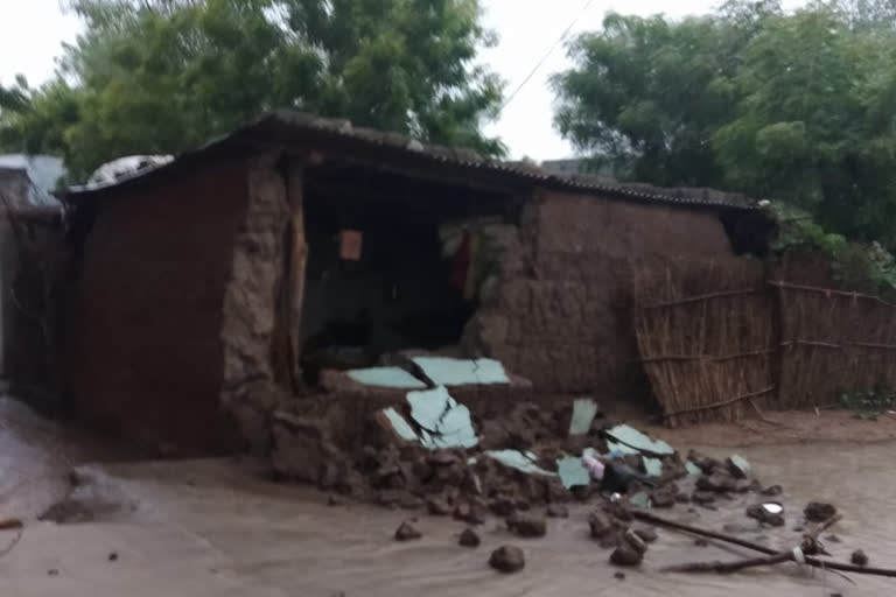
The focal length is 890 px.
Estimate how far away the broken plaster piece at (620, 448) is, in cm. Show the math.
Edges: (606, 446), (639, 454)
Actual size ≈ 25.7 cm
Apparent size = √((639 − 606)² + (454 − 446)²) = 34 px
Depth = focal length × actual size ÷ apparent size = 890 × 25.7 ÷ 34 = 672.7 cm
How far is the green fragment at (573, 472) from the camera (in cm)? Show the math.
Edges: (567, 456), (578, 486)
Actual size ≈ 21.9 cm
Apparent size = √((578 − 567)² + (486 − 456)²) = 32 px
Depth = focal length × actual size ÷ apparent size = 890 × 21.9 ÷ 32 = 609.1 cm
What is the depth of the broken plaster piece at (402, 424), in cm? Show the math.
Edges: (384, 408), (413, 441)
Actual size ≈ 30.4 cm
Apparent size = √((413 − 384)² + (441 − 408)²) = 44 px
Depth = focal length × actual size ÷ apparent size = 890 × 30.4 ÷ 44 = 614.9 cm
